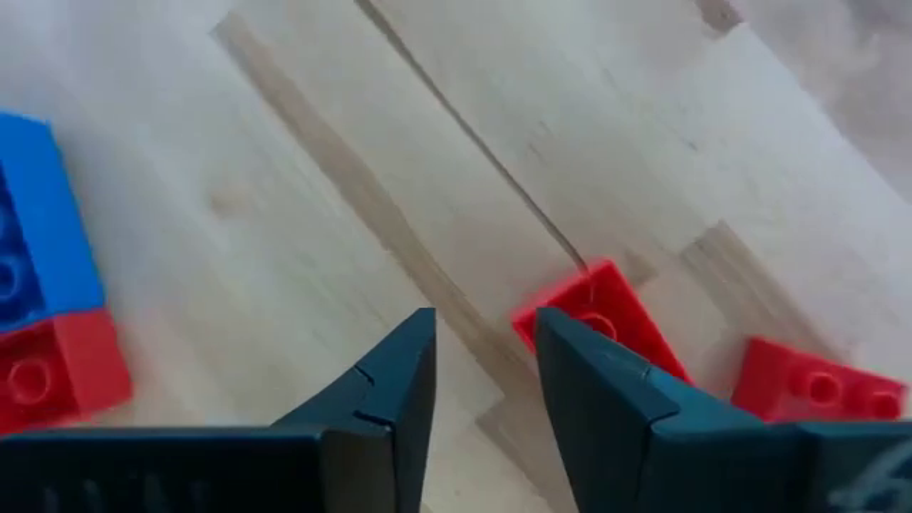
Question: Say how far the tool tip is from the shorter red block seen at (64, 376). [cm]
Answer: Around 13.3 cm

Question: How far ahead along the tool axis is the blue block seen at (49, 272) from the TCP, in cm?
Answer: Around 3.0 cm

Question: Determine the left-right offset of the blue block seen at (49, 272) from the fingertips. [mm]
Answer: Left 131 mm

